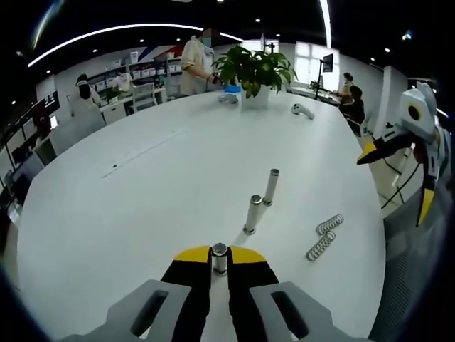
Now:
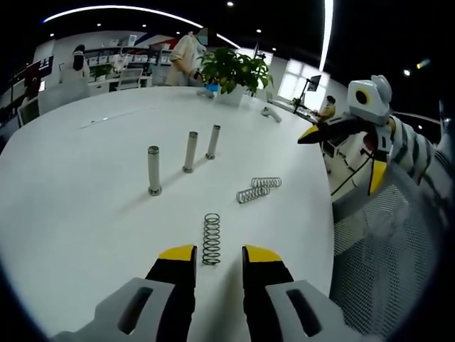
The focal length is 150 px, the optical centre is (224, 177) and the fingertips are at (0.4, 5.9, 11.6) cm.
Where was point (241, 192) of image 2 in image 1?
[312, 248]
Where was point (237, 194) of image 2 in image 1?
[308, 252]
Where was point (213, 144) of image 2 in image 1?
[271, 190]
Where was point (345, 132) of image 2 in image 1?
[398, 146]
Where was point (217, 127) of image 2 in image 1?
[275, 173]
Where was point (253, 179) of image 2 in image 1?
[318, 226]
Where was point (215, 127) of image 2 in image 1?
[272, 173]
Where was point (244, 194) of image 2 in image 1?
[314, 249]
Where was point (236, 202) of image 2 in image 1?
[306, 259]
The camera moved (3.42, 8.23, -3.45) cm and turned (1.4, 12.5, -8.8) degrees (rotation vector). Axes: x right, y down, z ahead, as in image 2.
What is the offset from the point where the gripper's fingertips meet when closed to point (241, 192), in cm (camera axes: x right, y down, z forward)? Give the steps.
In image 1: (312, 248)
Lens distortion: too large to triangulate
Estimated depth ≈ 19.0 cm
Right of the camera = (x - centre x) × depth / focal length = (241 - 224) × 19.0 / 150 = 2.2 cm
Down from the camera = (y - centre y) × depth / focal length = (192 - 177) × 19.0 / 150 = 1.9 cm
From the fingertips = (right, down, depth) - fingertips = (2.2, 1.9, 19.0) - (0.4, 5.9, 11.6) = (1.8, -4.0, 7.4) cm
Is that point where the fingertips would close? no
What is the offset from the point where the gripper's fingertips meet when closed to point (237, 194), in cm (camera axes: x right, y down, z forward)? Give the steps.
In image 1: (308, 252)
Lens distortion: too large to triangulate
Estimated depth ≈ 19.0 cm
Right of the camera ≈ 1.8 cm
Down from the camera ≈ 2.2 cm
From the fingertips = (right, down, depth) - fingertips = (1.8, 2.2, 19.0) - (0.4, 5.9, 11.6) = (1.4, -3.7, 7.4) cm
Is that point where the fingertips would close? no
